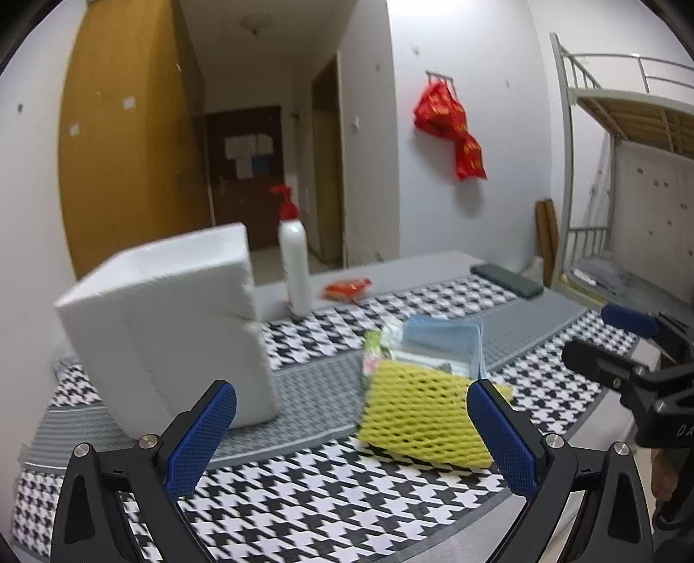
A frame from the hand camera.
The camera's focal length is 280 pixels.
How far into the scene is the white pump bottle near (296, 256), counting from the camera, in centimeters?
I'd estimate 39.5 centimeters.

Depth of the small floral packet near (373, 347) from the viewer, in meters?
Roughly 0.292 meters from the viewpoint.

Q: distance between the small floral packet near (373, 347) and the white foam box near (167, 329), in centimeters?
~20.3 centimeters

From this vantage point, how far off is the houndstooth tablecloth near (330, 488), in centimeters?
It's roughly 17.0 centimeters from the lens.

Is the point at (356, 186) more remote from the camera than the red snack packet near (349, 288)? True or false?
true

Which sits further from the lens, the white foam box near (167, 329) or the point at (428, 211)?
The farther one is the point at (428, 211).

